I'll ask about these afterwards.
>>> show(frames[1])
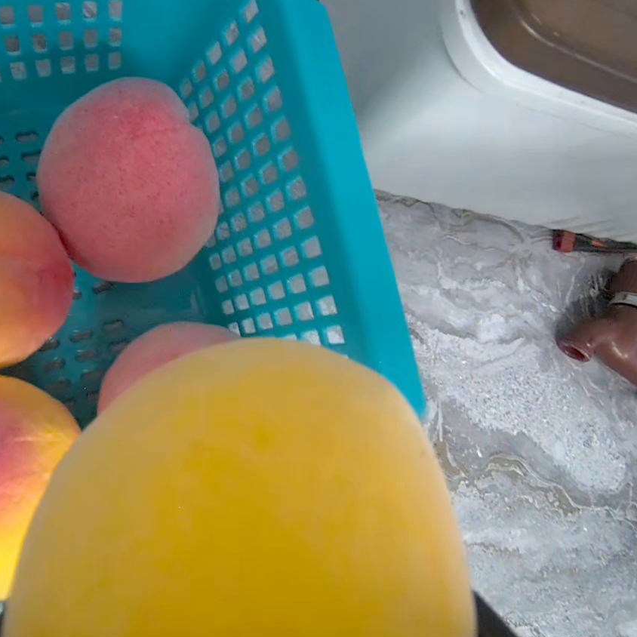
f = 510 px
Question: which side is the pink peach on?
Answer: left

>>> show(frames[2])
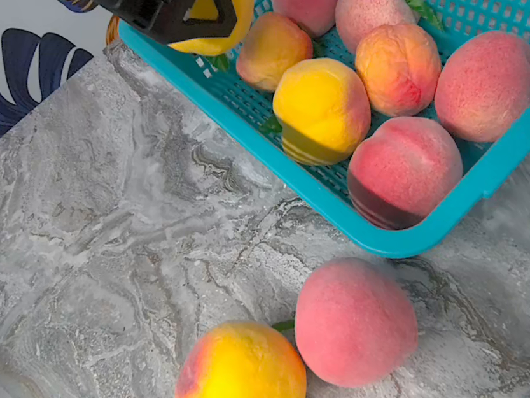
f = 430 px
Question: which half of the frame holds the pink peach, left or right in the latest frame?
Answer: right

